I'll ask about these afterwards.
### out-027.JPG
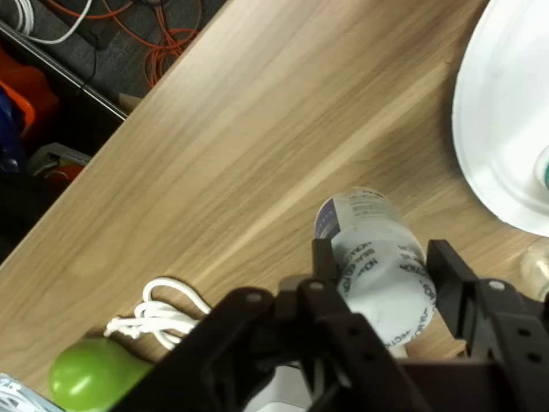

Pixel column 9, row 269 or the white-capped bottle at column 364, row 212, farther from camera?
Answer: pixel column 9, row 269
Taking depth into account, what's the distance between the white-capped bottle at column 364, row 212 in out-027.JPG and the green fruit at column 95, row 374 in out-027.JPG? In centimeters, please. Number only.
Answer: 31.4
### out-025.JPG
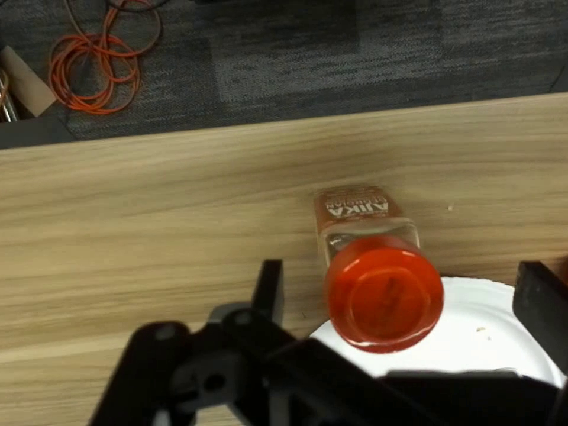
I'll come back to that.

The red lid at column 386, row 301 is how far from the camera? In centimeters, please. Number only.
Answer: 15.5
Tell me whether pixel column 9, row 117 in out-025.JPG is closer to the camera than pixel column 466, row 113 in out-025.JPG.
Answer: No
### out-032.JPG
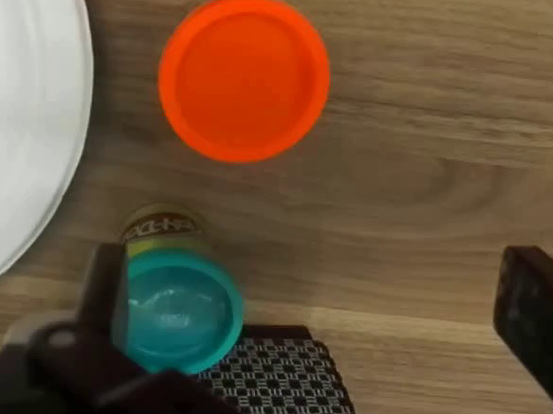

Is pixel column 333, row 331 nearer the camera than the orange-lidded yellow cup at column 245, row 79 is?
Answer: No
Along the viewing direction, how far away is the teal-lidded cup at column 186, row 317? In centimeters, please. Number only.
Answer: 23.6
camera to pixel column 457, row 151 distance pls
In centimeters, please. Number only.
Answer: 29.6
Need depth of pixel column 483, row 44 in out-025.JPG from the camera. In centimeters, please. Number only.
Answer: 123.0
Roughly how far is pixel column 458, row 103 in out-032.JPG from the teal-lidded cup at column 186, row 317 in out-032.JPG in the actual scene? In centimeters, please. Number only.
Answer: 13.8
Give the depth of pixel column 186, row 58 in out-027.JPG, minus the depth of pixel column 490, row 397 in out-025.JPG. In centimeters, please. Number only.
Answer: 19.6
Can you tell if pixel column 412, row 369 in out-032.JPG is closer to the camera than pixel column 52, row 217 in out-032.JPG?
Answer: No
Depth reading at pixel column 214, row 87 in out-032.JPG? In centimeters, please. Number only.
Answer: 20.9
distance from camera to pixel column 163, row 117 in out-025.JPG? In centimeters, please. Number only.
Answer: 132.1
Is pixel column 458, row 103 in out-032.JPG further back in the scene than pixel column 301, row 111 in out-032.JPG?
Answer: Yes
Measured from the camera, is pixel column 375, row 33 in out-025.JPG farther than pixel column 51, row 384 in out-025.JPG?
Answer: Yes
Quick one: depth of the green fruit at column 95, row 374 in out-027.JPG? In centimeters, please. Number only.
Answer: 38.0
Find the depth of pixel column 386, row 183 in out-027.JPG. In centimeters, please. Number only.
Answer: 30.8
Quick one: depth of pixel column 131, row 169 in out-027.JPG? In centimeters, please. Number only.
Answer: 32.8
